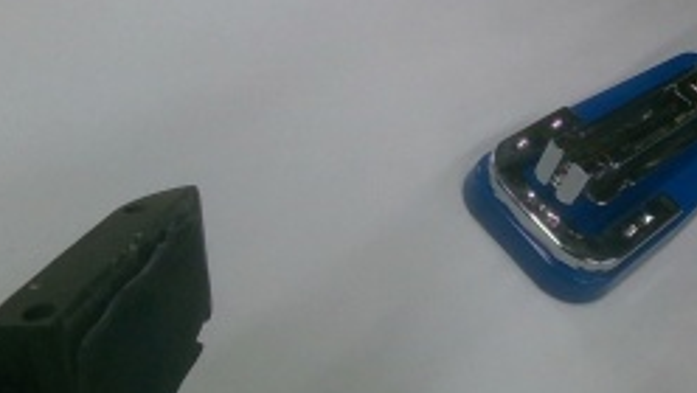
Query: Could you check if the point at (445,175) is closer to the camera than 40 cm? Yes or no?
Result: yes
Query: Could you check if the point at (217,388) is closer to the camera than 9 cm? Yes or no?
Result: no
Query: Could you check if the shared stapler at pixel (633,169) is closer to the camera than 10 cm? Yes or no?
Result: no
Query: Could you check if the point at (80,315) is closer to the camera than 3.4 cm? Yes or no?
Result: no
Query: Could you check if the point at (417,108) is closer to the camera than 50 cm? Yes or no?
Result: yes
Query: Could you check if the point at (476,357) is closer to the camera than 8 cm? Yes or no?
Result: no
